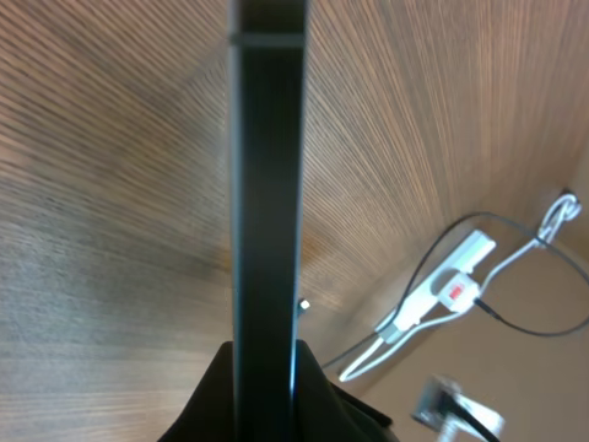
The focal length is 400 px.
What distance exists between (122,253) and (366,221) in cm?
20.2

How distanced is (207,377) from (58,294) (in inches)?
5.70

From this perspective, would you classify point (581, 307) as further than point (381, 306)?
Yes

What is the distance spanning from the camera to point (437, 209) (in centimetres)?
41.3

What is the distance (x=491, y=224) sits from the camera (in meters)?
0.586

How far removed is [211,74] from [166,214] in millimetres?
71

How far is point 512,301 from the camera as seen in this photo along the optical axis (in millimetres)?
902

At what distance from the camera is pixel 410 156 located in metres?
0.304

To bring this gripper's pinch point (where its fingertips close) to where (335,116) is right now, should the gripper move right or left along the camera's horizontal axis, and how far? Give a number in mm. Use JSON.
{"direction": "right", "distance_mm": 30}

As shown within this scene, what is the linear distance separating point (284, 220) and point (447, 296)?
0.540 m

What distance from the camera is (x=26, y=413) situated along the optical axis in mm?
224

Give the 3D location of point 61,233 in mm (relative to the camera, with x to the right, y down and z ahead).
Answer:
(-99, 5, 161)

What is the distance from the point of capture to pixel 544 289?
894mm

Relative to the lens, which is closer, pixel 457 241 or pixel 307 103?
pixel 307 103

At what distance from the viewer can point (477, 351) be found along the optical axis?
2.913 ft

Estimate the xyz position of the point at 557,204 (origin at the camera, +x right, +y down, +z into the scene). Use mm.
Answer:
(489, -31, 775)

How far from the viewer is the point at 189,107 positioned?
162 millimetres

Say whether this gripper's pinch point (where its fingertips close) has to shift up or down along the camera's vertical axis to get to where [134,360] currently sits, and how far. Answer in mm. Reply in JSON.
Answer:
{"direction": "down", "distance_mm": 59}

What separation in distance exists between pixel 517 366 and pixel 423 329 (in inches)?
8.49

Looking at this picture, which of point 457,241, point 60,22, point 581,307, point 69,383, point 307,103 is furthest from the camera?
point 581,307

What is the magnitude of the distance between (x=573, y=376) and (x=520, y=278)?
0.209 m

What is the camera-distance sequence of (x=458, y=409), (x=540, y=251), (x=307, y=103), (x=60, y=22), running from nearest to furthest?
1. (x=60, y=22)
2. (x=307, y=103)
3. (x=458, y=409)
4. (x=540, y=251)

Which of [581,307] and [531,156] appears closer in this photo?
[531,156]

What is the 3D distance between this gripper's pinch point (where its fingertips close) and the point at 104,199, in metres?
0.109

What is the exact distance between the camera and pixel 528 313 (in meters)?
0.885

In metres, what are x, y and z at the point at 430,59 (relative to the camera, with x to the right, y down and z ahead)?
(0.080, -0.095, 0.241)

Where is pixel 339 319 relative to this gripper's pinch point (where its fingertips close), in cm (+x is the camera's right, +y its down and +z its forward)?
(5.8, 7.8, 36.3)
